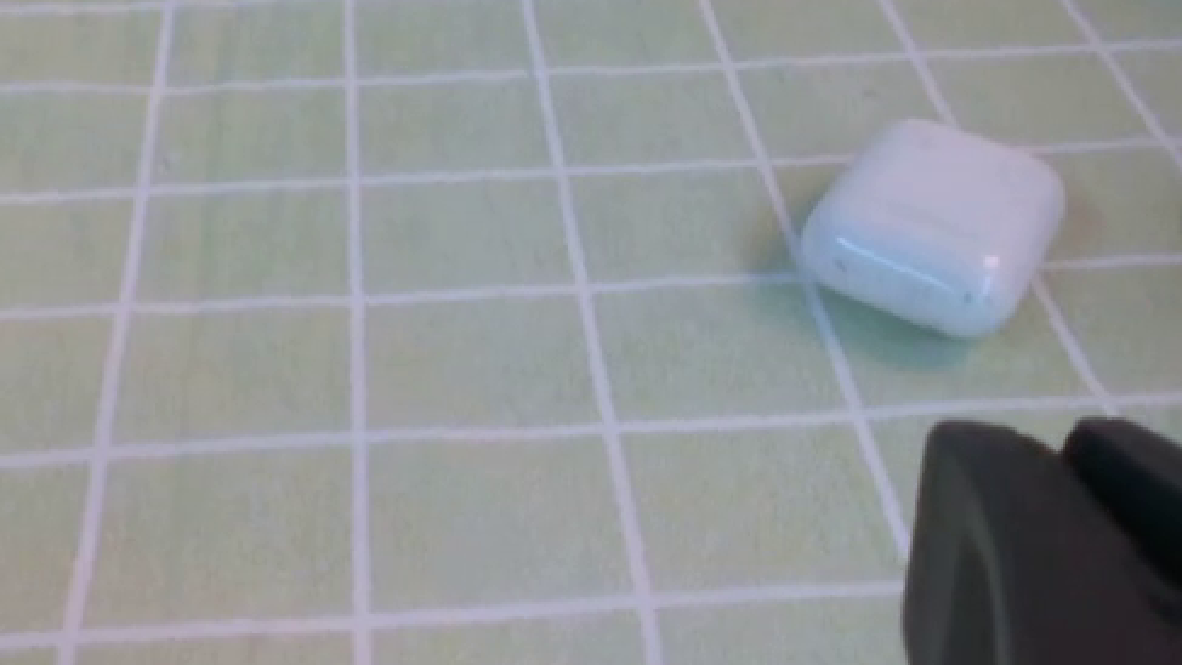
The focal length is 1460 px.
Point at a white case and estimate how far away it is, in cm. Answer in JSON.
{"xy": [930, 224], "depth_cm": 29.7}
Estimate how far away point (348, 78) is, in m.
0.370
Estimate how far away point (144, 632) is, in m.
0.247
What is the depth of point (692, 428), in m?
0.282
